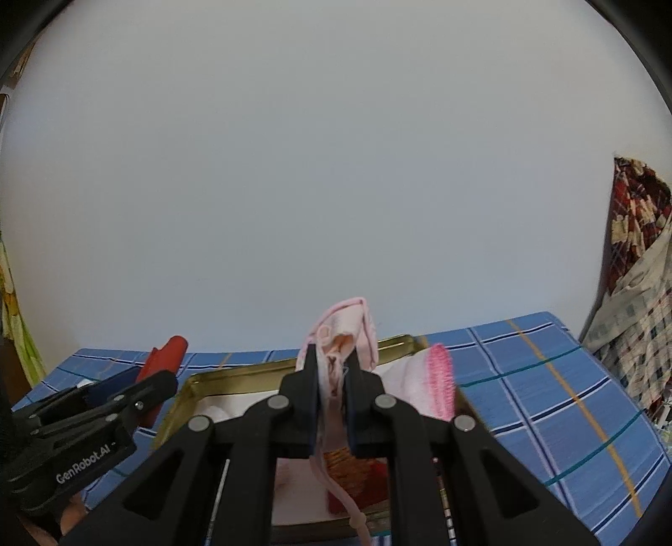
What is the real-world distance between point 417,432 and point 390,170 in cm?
29.9

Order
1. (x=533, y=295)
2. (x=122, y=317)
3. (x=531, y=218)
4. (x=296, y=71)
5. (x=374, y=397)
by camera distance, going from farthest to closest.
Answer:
(x=122, y=317) > (x=533, y=295) > (x=531, y=218) > (x=296, y=71) > (x=374, y=397)

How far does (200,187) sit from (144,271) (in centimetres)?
19.5

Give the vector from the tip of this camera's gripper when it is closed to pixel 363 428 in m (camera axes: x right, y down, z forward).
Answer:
(0.010, 0.006, -0.060)

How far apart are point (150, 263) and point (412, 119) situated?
46.2 centimetres

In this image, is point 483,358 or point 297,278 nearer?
point 483,358

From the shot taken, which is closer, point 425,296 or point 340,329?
point 340,329

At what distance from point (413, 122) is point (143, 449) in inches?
20.55

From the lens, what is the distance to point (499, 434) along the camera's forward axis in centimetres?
17.1

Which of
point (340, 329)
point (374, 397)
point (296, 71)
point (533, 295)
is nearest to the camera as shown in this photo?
point (374, 397)

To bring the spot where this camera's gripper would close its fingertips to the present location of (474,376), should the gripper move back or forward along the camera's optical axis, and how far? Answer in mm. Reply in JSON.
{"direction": "forward", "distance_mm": 125}

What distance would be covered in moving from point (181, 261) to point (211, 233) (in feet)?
0.252

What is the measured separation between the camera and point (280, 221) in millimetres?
328

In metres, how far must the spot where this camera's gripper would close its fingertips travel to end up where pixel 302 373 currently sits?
0.035

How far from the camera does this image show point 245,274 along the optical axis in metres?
0.360

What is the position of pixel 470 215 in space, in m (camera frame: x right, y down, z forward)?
(0.190, -0.096, 0.298)

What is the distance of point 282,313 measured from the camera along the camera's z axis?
376 millimetres

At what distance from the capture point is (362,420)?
0.072 m

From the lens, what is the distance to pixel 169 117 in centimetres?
27.5

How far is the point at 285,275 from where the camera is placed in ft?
1.162

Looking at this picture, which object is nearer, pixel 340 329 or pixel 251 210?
pixel 340 329

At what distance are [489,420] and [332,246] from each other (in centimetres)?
27.7

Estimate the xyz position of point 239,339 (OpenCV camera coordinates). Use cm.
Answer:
(-14.5, 8.5, 39.9)

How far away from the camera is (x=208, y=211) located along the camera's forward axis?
1.085 ft

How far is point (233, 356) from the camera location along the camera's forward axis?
395 millimetres

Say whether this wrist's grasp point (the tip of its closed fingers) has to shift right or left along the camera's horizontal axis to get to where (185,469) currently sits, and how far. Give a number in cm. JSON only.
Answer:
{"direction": "left", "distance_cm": 3.8}

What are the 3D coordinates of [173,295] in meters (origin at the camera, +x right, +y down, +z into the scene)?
(-0.266, 0.014, 0.386)
